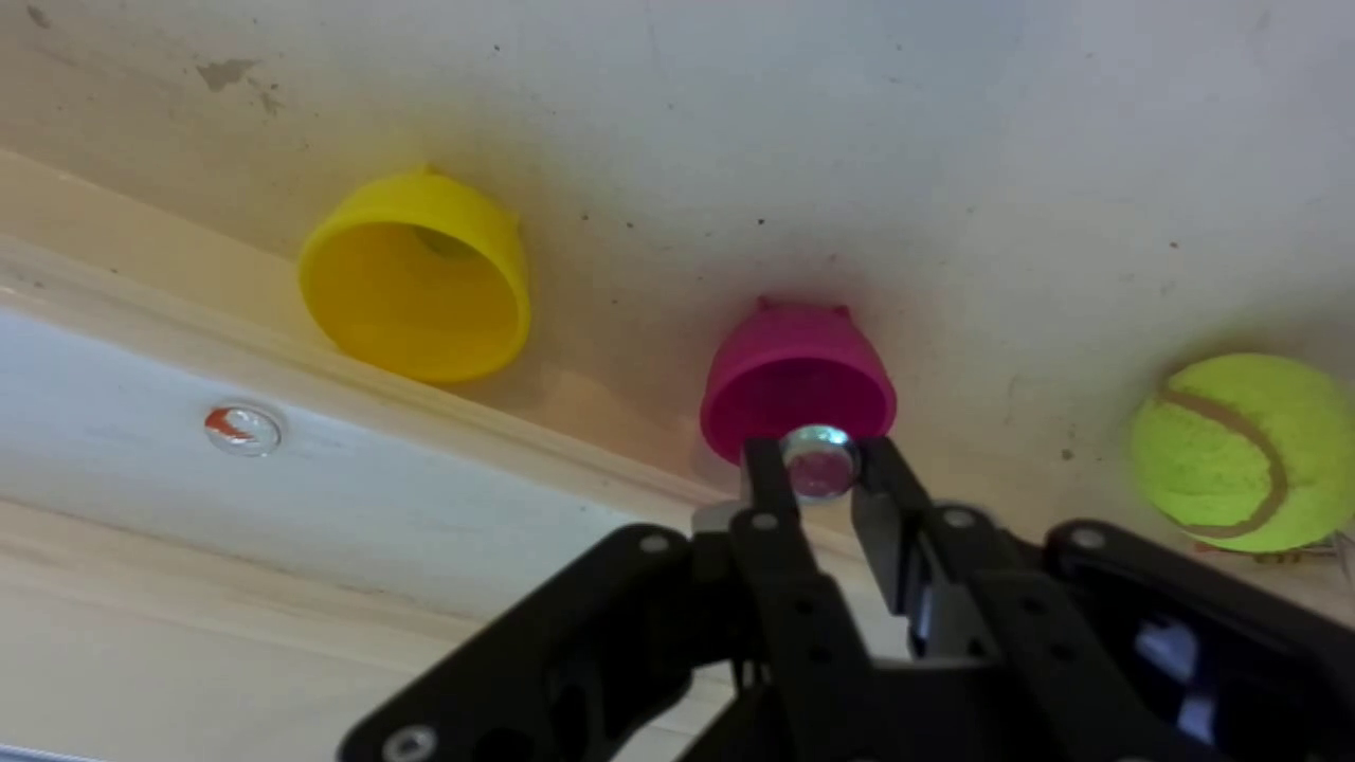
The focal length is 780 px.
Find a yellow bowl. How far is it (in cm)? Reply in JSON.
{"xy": [418, 280], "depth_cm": 22.5}
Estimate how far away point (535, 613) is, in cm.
10.3
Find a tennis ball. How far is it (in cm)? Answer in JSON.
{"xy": [1244, 453], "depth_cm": 22.5}
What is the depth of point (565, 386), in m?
0.272
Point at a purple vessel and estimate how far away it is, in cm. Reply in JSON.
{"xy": [799, 333], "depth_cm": 21.9}
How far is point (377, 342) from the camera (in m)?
0.219
